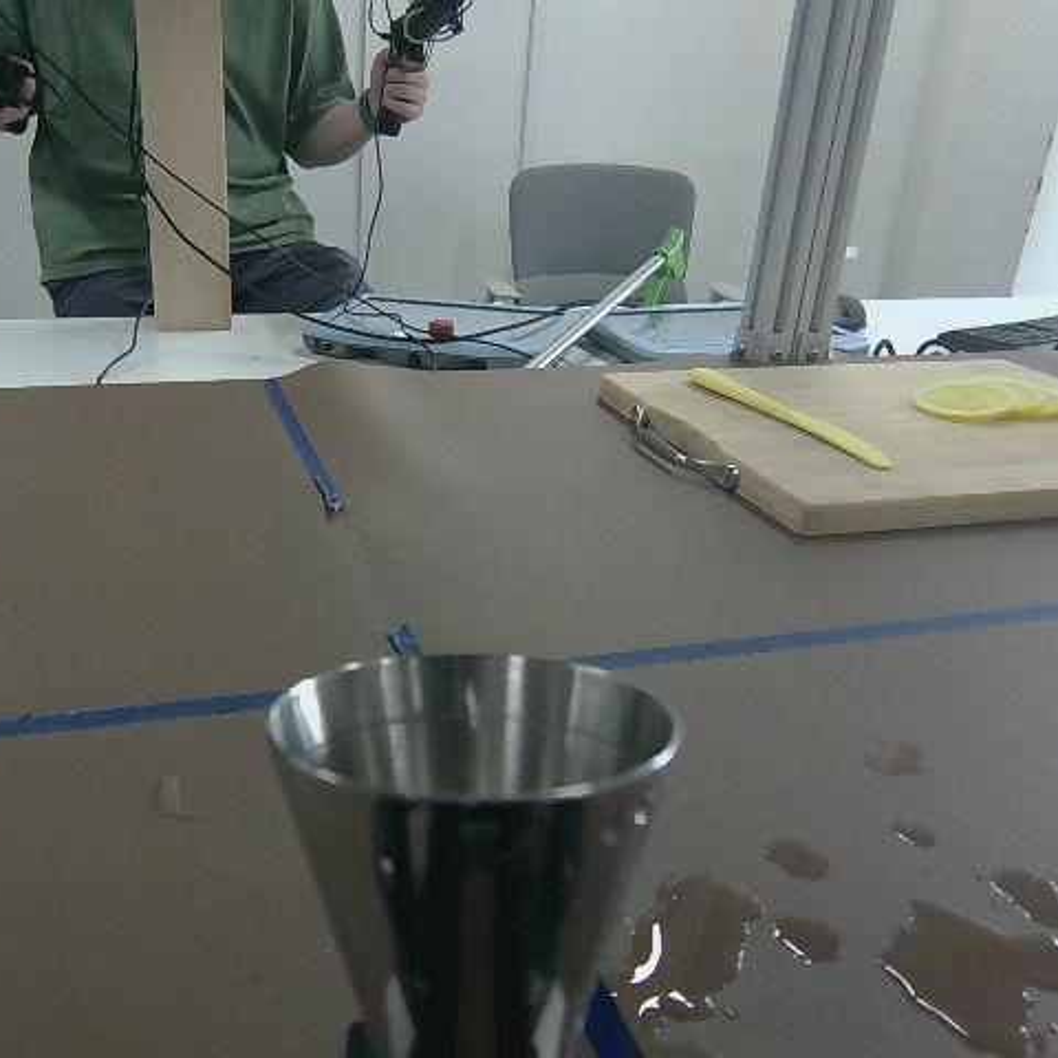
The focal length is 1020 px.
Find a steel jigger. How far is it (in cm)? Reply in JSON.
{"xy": [477, 851], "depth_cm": 15.0}
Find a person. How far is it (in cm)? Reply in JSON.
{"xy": [84, 166], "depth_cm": 157.0}
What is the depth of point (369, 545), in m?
0.47
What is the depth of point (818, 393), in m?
0.66
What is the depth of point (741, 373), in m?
0.70
